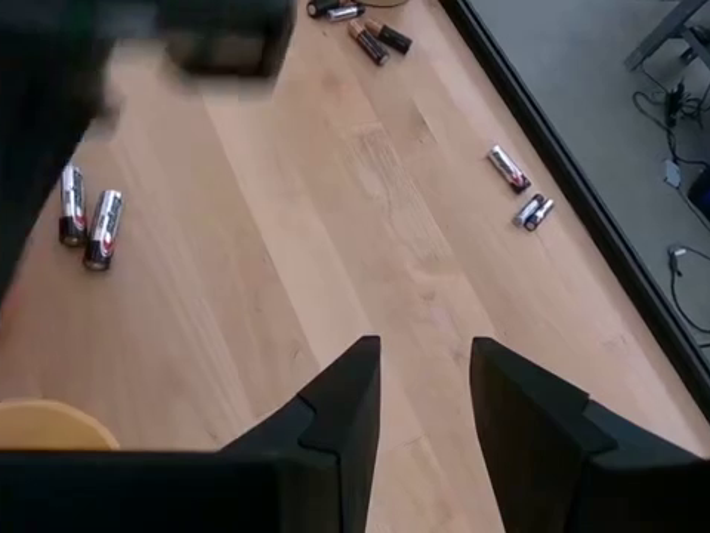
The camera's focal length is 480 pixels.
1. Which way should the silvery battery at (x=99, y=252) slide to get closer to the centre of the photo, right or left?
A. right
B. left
A
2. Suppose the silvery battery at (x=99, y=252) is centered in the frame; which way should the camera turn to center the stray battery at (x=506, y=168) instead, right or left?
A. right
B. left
A
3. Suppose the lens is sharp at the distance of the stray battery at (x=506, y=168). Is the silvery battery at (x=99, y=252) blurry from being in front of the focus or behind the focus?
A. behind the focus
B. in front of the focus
B
